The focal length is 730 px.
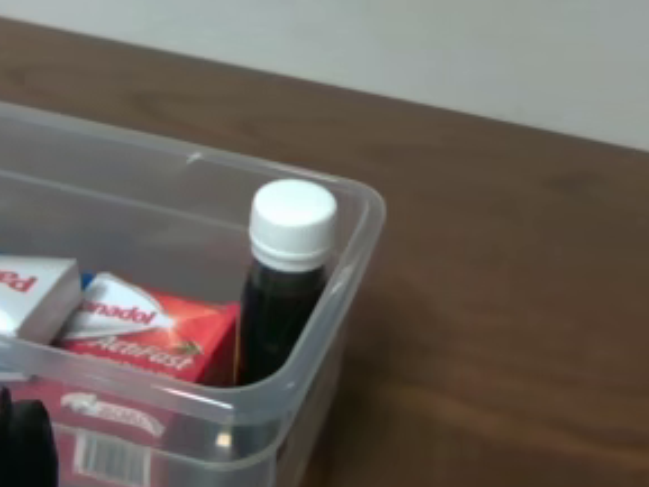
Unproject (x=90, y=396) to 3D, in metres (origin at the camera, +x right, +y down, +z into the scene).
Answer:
(-0.068, 0.044, 0.227)

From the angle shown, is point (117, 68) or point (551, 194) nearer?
point (551, 194)

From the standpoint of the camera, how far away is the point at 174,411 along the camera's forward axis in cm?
21.8

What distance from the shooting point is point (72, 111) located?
57.1 centimetres

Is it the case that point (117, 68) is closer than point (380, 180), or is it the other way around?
point (380, 180)

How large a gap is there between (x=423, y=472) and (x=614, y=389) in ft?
0.368

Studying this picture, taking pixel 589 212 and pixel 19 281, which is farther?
pixel 589 212

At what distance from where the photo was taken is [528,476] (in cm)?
30.6

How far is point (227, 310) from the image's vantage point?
0.333 meters

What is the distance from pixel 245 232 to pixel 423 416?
11.5 centimetres

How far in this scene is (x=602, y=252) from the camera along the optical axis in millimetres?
451

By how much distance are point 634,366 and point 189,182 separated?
23.9 centimetres

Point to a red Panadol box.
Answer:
[151, 333]

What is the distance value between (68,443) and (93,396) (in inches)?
1.08

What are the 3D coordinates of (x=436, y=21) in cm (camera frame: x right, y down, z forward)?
(9.3, -18.3, 58.4)

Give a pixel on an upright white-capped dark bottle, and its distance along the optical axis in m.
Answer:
(281, 283), 0.260 m

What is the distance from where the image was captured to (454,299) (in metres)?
0.404

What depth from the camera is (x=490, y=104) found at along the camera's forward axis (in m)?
0.607

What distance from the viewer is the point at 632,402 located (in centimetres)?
34.3
